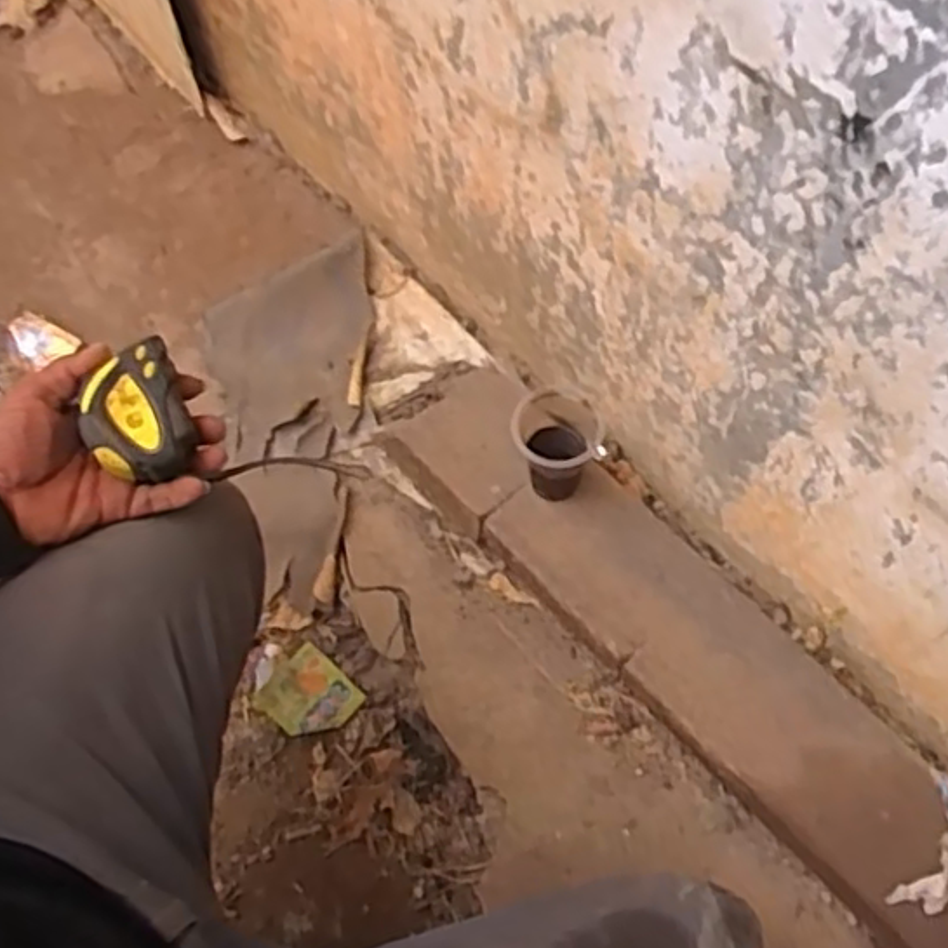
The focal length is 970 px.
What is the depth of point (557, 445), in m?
0.754
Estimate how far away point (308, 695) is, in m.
0.880
